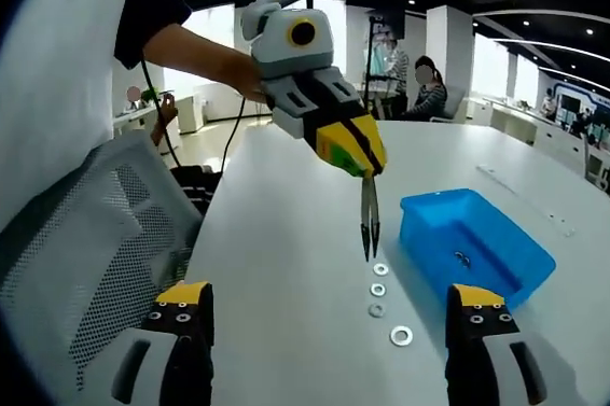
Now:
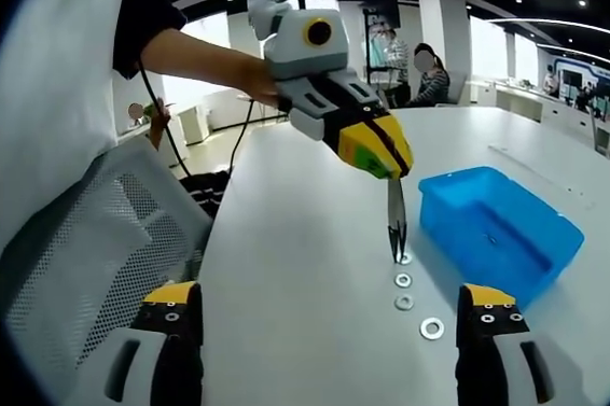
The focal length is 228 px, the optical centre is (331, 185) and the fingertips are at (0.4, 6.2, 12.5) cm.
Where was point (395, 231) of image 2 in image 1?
[368, 229]
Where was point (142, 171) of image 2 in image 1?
[139, 164]
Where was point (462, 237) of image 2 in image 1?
[438, 255]
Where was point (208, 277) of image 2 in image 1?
[195, 269]
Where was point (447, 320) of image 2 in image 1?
[417, 329]
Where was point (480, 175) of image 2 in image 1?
[461, 196]
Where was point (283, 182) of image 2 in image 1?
[271, 182]
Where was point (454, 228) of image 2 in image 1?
[431, 246]
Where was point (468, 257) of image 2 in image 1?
[442, 274]
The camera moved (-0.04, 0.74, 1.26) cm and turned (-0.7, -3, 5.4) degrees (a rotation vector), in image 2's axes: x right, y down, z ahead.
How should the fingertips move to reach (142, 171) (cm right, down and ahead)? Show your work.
Match in image 1: (139, 164)
Lens distortion: too large to triangulate
Estimated depth ≈ 20.8 cm
Right of the camera ≈ -23.2 cm
Down from the camera ≈ -1.7 cm
Offset = (right, down, depth) − fingertips = (-23.2, -1.7, 20.8) − (0.4, 6.2, 12.5) = (-23.6, -7.9, 8.3) cm
Between the fingers? no
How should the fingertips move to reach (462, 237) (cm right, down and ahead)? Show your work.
Match in image 1: (438, 255)
Lens distortion: too large to triangulate
Estimated depth ≈ 17.0 cm
Right of the camera ≈ 11.3 cm
Down from the camera ≈ 4.5 cm
Offset = (right, down, depth) − fingertips = (11.3, 4.5, 17.0) − (0.4, 6.2, 12.5) = (10.9, -1.7, 4.5) cm
Between the fingers? no
